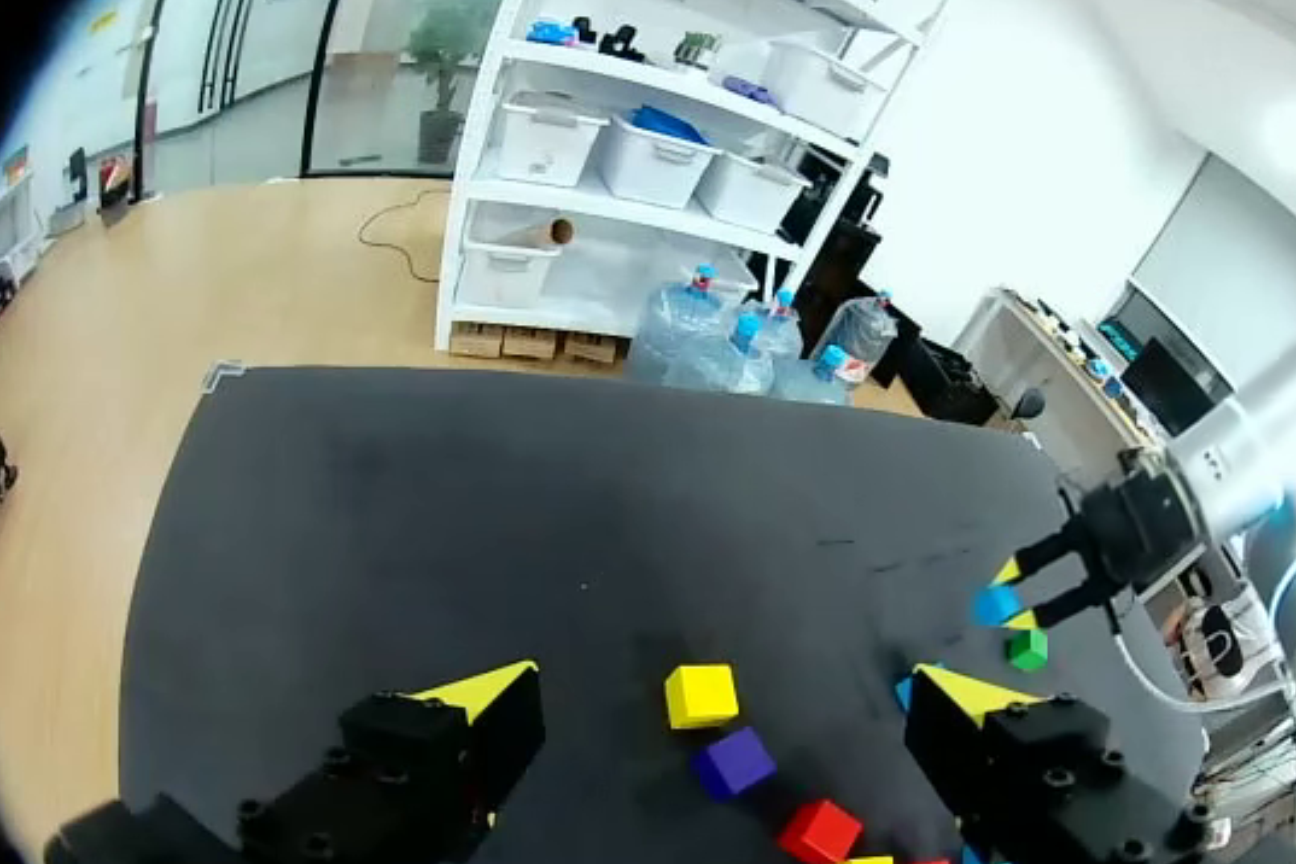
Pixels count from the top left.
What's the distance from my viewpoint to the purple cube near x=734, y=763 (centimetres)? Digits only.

23.7

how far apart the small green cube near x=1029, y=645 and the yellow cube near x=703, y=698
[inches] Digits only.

13.1

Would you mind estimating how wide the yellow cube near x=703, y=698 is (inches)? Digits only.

1.5

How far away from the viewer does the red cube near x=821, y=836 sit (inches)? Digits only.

8.8

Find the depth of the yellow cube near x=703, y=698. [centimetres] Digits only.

25.7

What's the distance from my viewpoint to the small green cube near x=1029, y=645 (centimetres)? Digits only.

40.0

